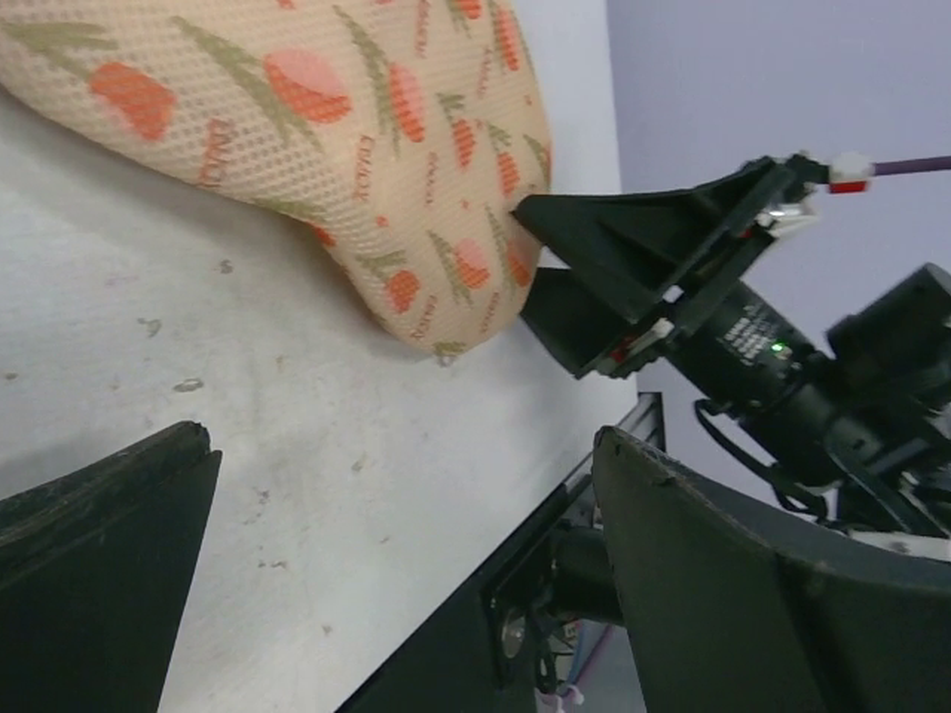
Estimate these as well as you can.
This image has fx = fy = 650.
From the fingertips, the distance to the fabric at x=343, y=112 comes to 114 mm.
